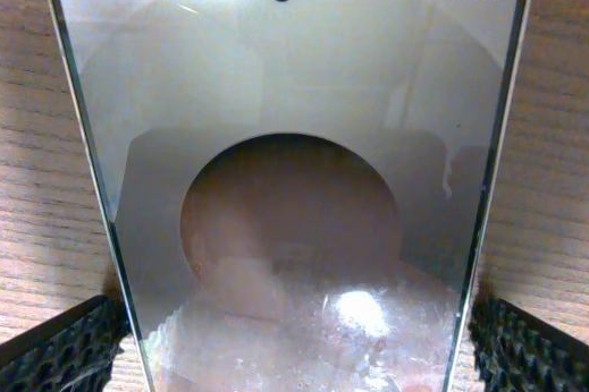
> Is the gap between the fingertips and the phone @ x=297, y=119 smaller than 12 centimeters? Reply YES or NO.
YES
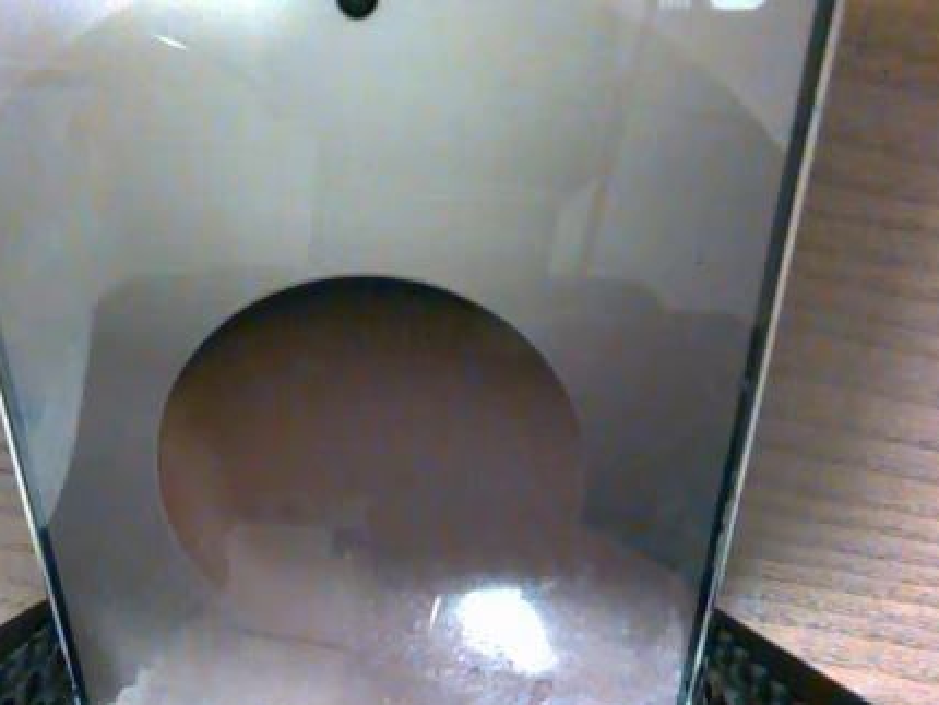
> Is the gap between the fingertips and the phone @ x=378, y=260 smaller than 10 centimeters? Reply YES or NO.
YES
